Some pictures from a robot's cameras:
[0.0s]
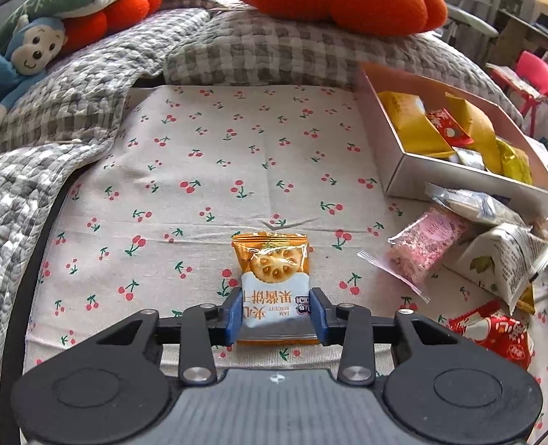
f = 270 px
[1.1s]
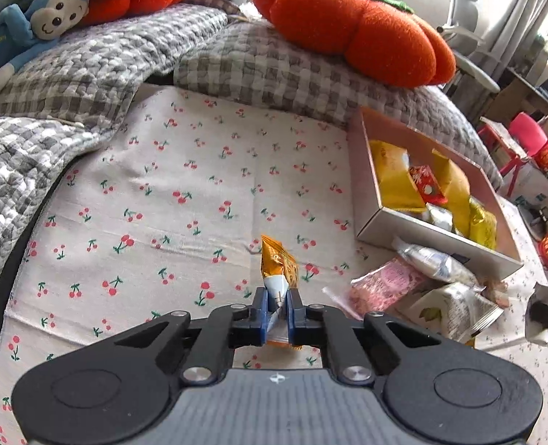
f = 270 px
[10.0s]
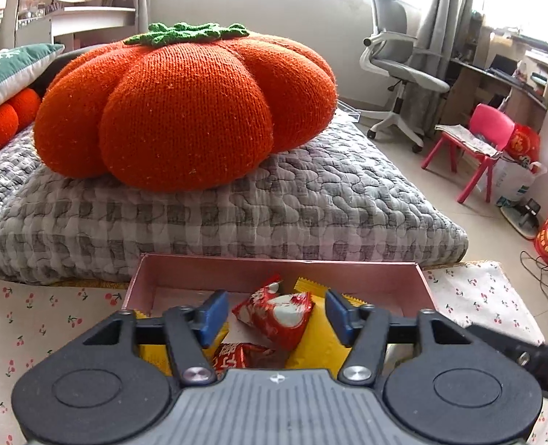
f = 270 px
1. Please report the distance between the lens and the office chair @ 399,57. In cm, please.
145.8 cm.
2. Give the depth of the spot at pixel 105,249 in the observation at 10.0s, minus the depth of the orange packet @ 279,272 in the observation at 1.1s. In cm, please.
6.4 cm.
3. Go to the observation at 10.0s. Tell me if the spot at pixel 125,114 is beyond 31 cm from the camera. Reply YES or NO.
NO.
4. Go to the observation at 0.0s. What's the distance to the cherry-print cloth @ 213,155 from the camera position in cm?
24.4 cm.
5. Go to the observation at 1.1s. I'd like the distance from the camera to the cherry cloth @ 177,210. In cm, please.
22.1 cm.
